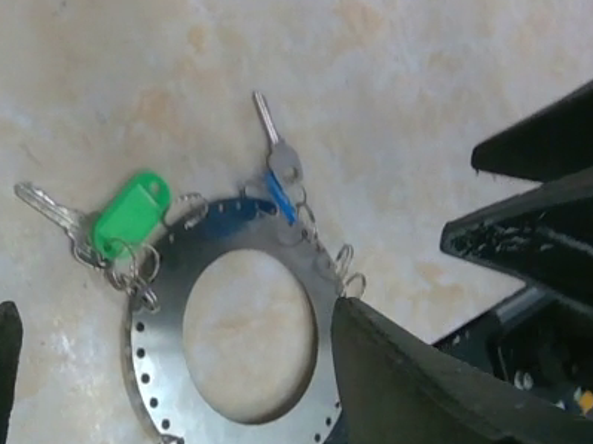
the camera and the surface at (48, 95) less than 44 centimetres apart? Yes
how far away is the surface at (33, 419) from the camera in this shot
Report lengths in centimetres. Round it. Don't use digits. Twenty-four centimetres
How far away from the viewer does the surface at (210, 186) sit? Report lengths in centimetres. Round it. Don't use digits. Thirty-two centimetres
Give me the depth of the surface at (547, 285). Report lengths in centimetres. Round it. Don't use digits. Twenty-five centimetres
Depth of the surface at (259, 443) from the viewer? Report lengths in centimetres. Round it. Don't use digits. Thirty-one centimetres
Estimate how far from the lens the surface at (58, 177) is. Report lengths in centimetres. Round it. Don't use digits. Twenty-six centimetres
